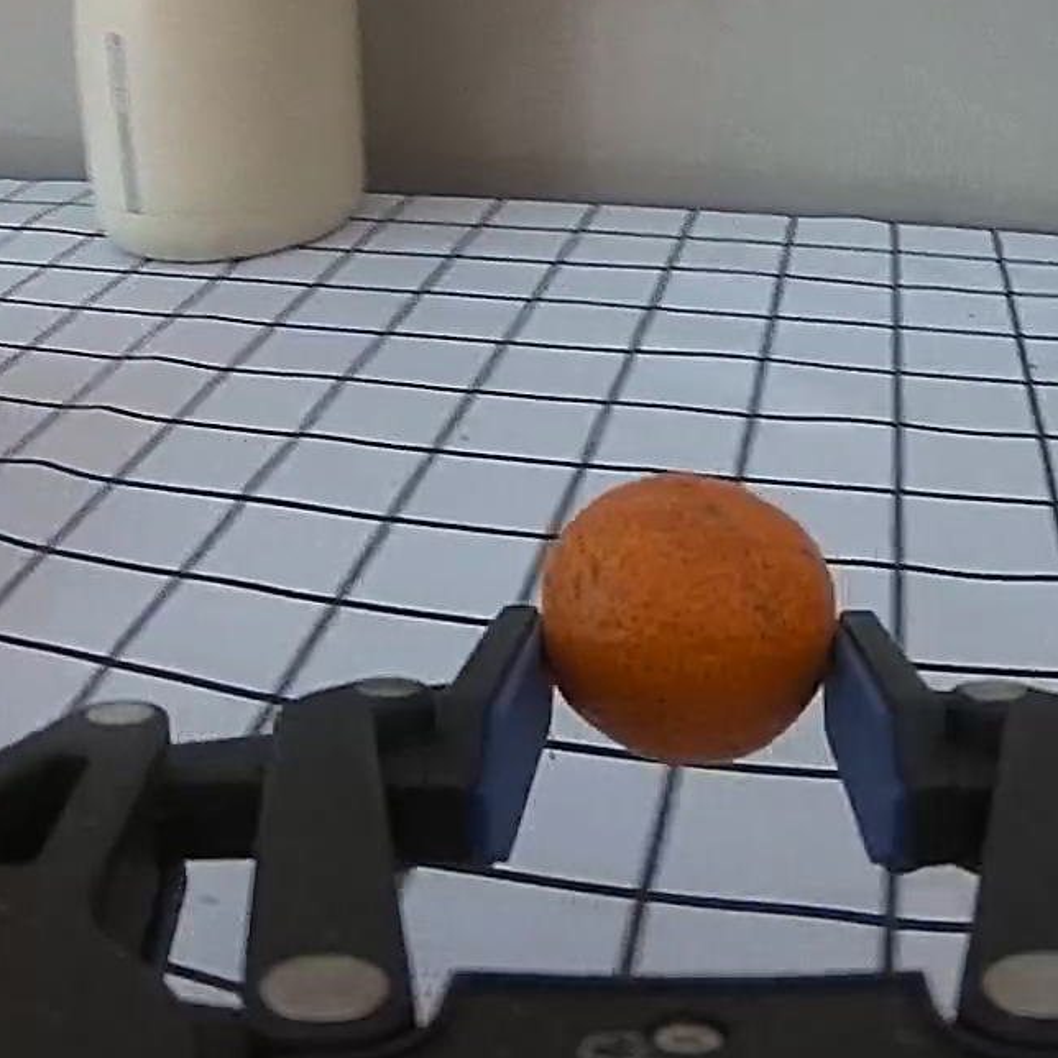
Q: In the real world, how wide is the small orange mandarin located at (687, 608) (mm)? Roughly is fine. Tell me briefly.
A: Looks like 33 millimetres.
